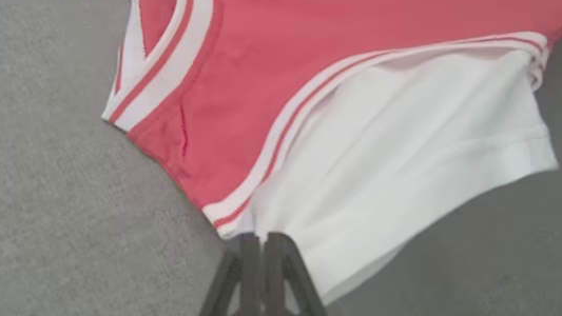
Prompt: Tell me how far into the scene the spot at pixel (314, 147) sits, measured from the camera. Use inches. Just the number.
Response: 5.8

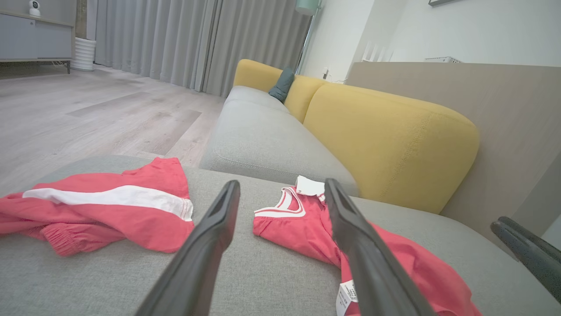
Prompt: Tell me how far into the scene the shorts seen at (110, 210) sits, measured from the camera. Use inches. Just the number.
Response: 9.2

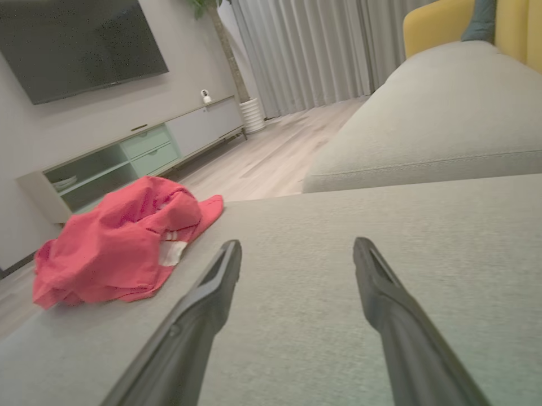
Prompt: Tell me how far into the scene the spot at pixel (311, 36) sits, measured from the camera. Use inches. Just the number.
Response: 135.5

